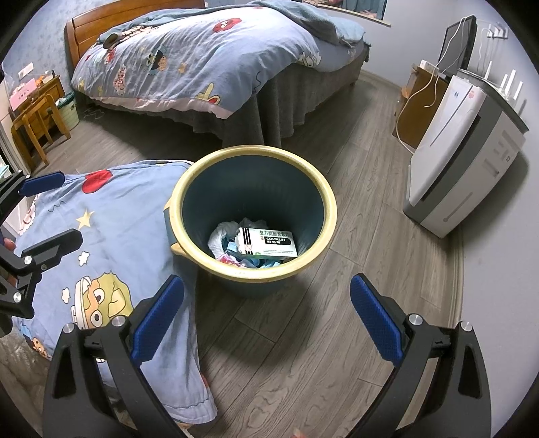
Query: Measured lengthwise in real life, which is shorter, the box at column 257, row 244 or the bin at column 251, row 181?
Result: box
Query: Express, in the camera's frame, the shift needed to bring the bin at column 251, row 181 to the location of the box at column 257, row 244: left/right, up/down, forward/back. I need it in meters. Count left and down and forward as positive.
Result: (-0.011, 0.131, 0.007)
